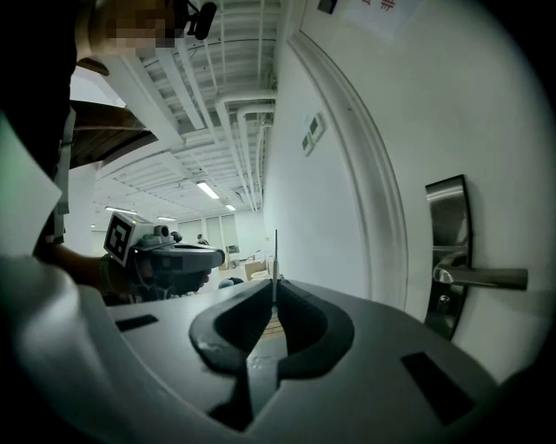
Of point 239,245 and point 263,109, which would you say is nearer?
point 263,109

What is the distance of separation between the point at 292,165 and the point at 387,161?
74.7 cm

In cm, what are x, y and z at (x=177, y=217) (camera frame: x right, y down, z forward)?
(-283.7, -4.8, 318.6)

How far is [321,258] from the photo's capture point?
0.657 meters

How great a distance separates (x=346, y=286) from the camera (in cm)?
44.2

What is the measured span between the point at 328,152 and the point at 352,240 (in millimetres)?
327

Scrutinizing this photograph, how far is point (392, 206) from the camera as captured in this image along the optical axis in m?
0.229

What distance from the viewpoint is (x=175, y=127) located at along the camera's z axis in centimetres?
114.1

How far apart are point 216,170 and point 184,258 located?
9.081 ft

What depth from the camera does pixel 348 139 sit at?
29.5 centimetres

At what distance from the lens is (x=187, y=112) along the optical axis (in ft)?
3.029

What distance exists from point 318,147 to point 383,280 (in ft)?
1.734

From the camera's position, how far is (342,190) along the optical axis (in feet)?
1.322

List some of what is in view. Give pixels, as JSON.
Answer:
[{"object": "key", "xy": [274, 256]}]

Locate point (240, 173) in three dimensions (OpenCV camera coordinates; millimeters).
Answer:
(-738, -880, 2429)

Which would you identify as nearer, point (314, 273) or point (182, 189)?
point (314, 273)

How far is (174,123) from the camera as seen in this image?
109.5cm

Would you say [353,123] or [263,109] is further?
[263,109]
